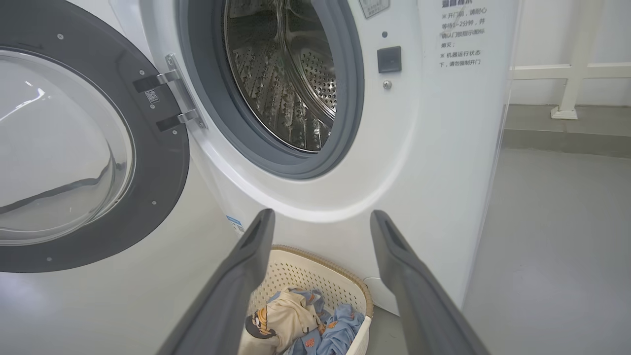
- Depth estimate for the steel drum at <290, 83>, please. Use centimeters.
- It's about 68.7 centimeters away.
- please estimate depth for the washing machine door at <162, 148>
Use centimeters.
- 46.5 centimeters.
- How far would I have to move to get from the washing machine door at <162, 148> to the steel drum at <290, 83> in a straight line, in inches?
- Best guess: 15.4 inches.
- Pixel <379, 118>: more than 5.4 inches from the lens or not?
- yep
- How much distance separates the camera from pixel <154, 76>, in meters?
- 0.424 meters from the camera.
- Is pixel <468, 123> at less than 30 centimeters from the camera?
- yep
